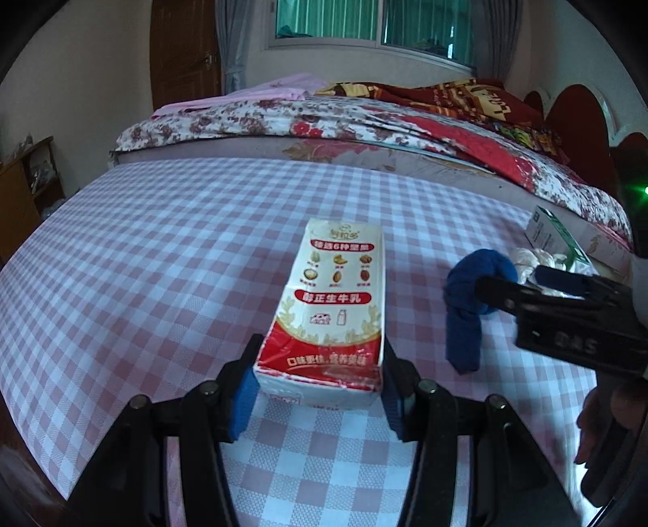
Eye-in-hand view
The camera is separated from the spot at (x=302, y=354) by nine centimetres.
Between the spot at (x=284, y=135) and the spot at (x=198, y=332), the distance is forty-two centimetres.
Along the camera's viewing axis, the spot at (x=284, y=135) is forty-five centimetres out.
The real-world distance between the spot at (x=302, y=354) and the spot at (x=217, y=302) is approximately eleven centimetres.
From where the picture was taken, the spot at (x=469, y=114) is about ninety-eight centimetres away.
